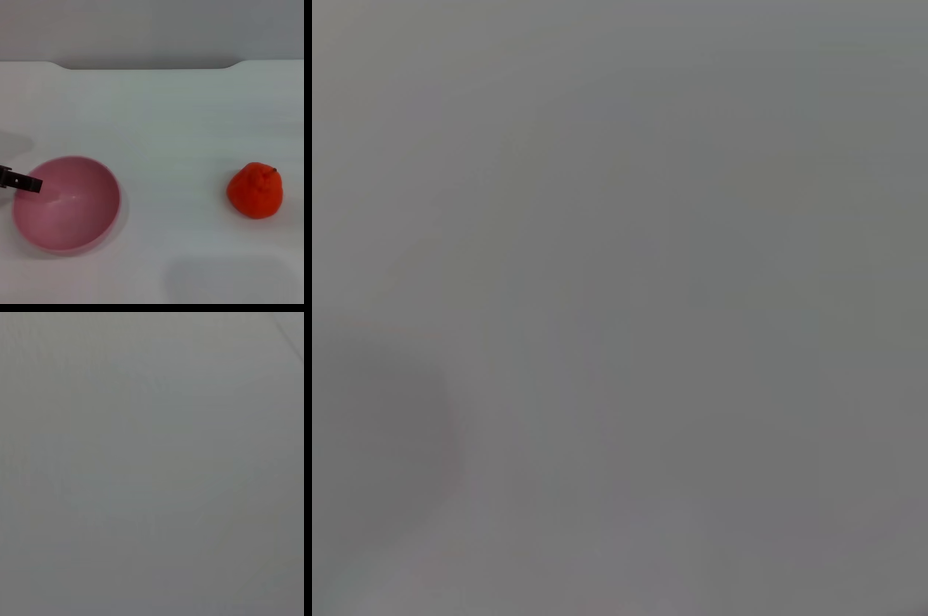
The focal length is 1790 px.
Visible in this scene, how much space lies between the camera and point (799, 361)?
11.35 inches

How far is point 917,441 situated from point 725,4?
0.087 m

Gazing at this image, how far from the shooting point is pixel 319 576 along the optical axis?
256 millimetres

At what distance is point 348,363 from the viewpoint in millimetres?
271

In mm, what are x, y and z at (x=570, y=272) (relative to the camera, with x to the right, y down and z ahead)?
(-8, -6, 286)

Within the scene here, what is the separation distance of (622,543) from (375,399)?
42 mm

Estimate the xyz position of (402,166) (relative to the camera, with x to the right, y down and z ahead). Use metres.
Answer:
(-0.034, -0.022, 0.288)

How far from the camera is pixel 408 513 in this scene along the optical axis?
0.862ft

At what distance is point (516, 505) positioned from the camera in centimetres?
26.7

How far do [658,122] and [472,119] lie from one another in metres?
0.031

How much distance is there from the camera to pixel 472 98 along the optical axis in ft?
0.975

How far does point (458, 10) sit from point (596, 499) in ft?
0.293

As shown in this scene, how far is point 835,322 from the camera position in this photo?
0.960ft

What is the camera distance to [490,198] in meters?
0.289

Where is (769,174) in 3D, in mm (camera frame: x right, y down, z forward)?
(25, -23, 303)

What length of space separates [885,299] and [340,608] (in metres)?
0.102

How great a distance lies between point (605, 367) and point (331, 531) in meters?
0.049

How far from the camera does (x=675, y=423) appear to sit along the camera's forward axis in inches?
10.95
